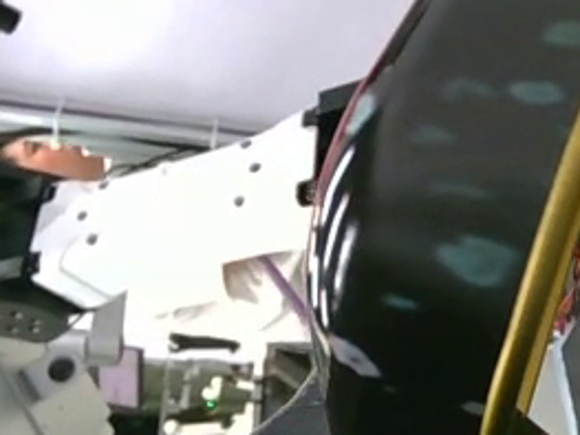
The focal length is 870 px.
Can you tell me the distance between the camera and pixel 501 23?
60mm

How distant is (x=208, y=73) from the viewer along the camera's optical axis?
81.9cm

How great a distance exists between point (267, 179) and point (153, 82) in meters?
0.414

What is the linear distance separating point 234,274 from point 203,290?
0.018 m

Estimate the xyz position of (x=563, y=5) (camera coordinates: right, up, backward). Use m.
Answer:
(0.019, 0.015, -0.060)

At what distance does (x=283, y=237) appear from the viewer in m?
0.436

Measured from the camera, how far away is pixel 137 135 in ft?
2.817

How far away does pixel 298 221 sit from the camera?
0.432 m

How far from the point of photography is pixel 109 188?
20.34 inches

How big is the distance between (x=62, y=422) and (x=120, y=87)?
330 mm

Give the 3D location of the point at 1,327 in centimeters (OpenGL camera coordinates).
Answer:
(-17.1, -6.7, -55.2)

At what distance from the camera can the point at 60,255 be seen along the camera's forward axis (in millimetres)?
520

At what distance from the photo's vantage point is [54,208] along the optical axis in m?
0.537

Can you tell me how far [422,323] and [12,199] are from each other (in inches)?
20.27

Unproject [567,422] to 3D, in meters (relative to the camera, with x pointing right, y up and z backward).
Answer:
(0.155, -0.115, -0.465)

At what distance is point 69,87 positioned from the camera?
0.844 m
